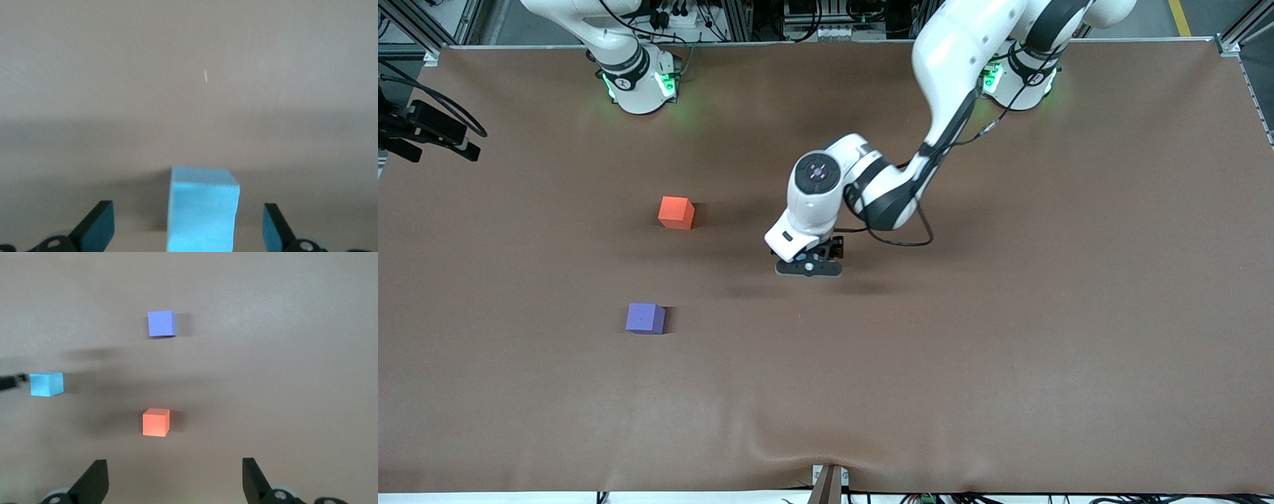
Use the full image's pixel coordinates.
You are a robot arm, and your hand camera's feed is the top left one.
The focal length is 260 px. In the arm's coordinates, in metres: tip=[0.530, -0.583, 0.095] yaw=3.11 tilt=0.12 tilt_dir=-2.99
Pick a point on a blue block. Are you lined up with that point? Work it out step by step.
Blue block: pixel (203, 211)
Spot straight below the gripper: (186, 200)
Gap right in the picture ≈ 0.012 m
Gap up in the picture ≈ -0.010 m
Picture right, in the arm's axes = (cos(yaw), sin(yaw)) = (cos(3.11), sin(3.11)) = (-1.000, 0.032)
Picture up, in the arm's axes = (-sin(yaw), cos(yaw)) = (-0.032, -1.000)
Move = gap right · picture right + gap up · picture up = 0.012 · (-1.000, 0.032) + (-0.010) · (-0.032, -1.000) = (-0.012, 0.010) m
Goal = tip + move = (0.530, -0.583) + (-0.012, 0.010) = (0.518, -0.573) m
Distance to move = √((-0.012)² + 0.010²) = 0.016 m
Lined up (within 0.02 m)? 0.016 < 0.02, so yes
